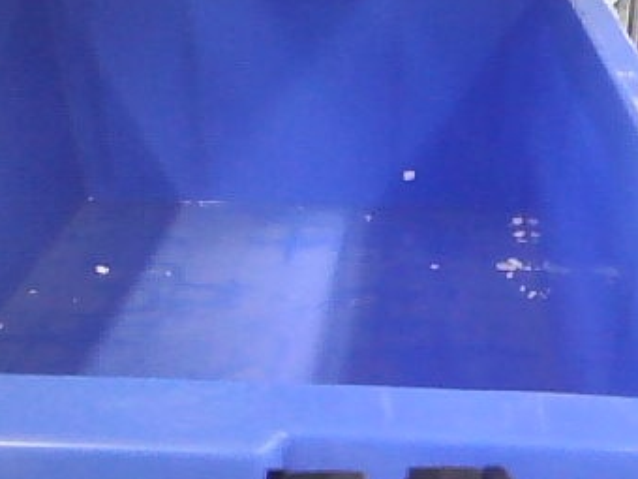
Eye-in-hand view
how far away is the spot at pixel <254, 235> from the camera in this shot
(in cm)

61.6 centimeters

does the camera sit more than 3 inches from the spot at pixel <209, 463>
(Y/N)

Y

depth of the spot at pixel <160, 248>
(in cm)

60.4 centimeters

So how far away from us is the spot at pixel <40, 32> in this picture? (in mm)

606 millimeters

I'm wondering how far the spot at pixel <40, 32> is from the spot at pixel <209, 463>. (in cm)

48.7 centimeters

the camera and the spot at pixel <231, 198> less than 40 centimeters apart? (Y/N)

N

